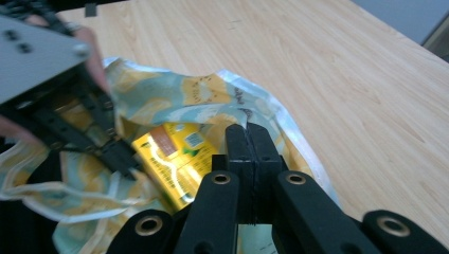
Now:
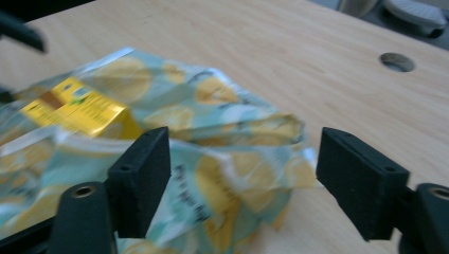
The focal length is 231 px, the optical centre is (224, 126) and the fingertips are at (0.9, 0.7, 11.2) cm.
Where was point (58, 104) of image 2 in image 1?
[171, 146]
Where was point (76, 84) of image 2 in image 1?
[187, 128]
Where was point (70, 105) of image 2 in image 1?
[183, 153]
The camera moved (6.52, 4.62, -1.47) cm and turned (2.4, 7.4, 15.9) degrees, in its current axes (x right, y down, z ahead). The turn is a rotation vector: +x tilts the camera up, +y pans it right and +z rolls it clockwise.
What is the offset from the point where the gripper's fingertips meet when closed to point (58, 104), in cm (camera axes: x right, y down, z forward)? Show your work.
Same point in image 1: (171, 146)
Lens distortion: small
Corrected for the turn = (171, 146) rotated by (-2.4, -7.4, -15.9) degrees = (148, 175)
Disparity in x = 148 - 58 = 90 px
Pixels from centre = 148 - 224 = -76 px
Depth = (focal length * move right - pixels from centre * move ahead) / disparity = (231 * 6.52 - (-76) * (-1.47)) / 90 = (1506.12 - 111.72) / 90 = 1394.4 / 90 = 15.5 cm
Right of the camera = (x - centre x) * depth / focal length = (58 - 224) * 15.5 / 231 = -11.1 cm
Down from the camera = (y - centre y) * depth / focal length = (104 - 126) * 15.5 / 231 = -1.5 cm
Offset = (right, down, depth) - fingertips = (-11.1, -1.5, 15.5) - (0.9, 0.7, 11.2) = (-12.0, -2.2, 4.3) cm
Between the fingers? no
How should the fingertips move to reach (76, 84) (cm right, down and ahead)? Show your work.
Same point in image 1: (187, 128)
Lens distortion: small
Corrected for the turn = (187, 128) rotated by (-2.4, -7.4, -15.9) degrees = (159, 152)
Disparity in x = 159 - 76 = 83 px
Pixels from centre = 159 - 224 = -65 px
Depth = (focal length * move right - pixels from centre * move ahead) / disparity = (231 * 6.52 - (-65) * (-1.47)) / 83 = (1506.12 - 95.55) / 83 = 1410.57 / 83 = 17.0 cm
Right of the camera = (x - centre x) * depth / focal length = (76 - 224) * 17.0 / 231 = -10.9 cm
Down from the camera = (y - centre y) * depth / focal length = (84 - 126) * 17.0 / 231 = -3.1 cm
Offset = (right, down, depth) - fingertips = (-10.9, -3.1, 17.0) - (0.9, 0.7, 11.2) = (-11.8, -3.8, 5.8) cm
Between the fingers? no
